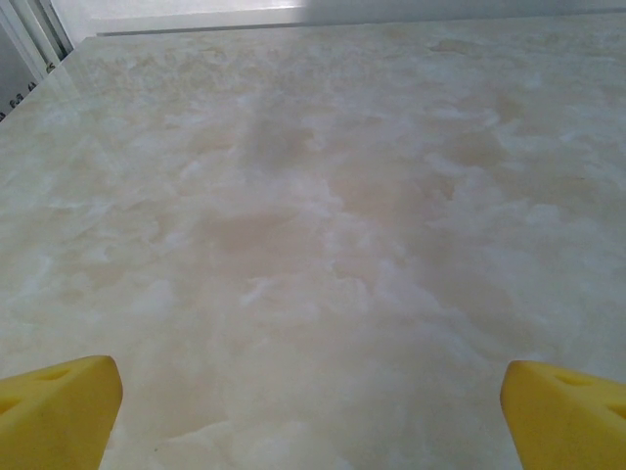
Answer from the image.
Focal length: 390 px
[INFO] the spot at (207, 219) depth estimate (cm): 21.5
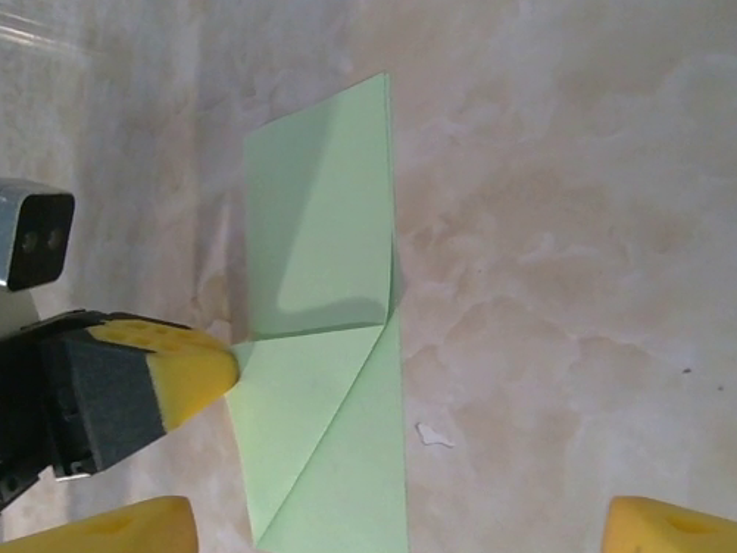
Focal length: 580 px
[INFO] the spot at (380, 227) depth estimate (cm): 21.6
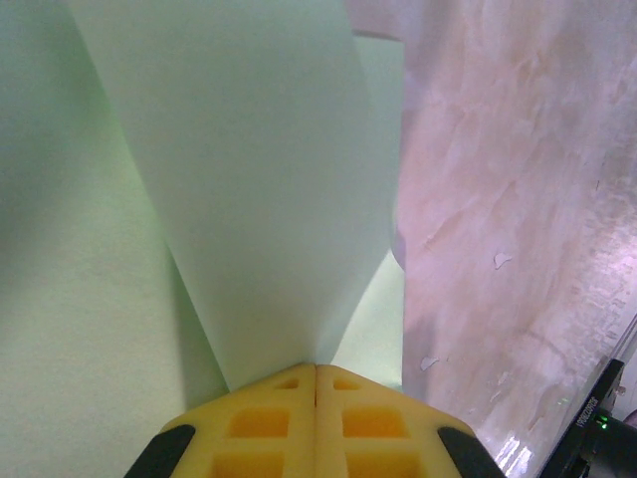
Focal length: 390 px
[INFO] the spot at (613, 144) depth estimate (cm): 21.8
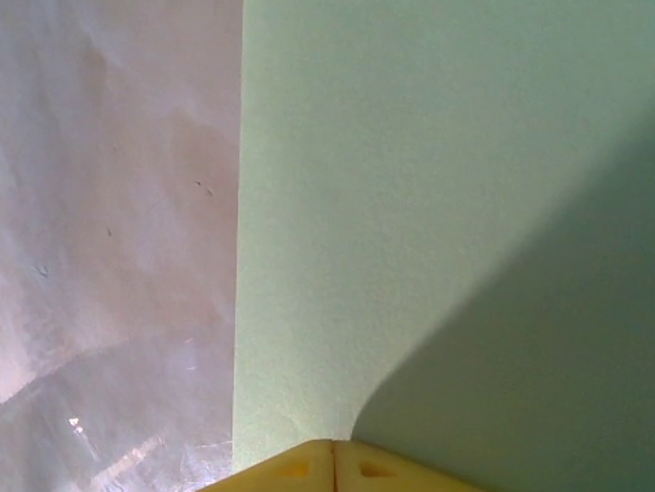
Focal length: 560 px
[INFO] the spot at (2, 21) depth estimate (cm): 14.1
